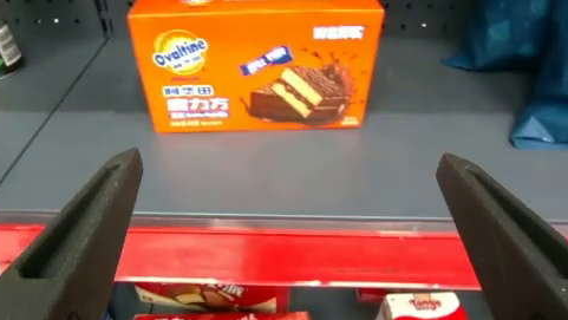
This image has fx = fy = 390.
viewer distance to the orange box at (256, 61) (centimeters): 28.5
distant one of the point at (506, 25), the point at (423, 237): point at (506, 25)
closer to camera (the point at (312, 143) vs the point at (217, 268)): point at (217, 268)
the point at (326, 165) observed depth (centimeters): 29.8
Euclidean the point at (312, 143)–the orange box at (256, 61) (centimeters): 7.9
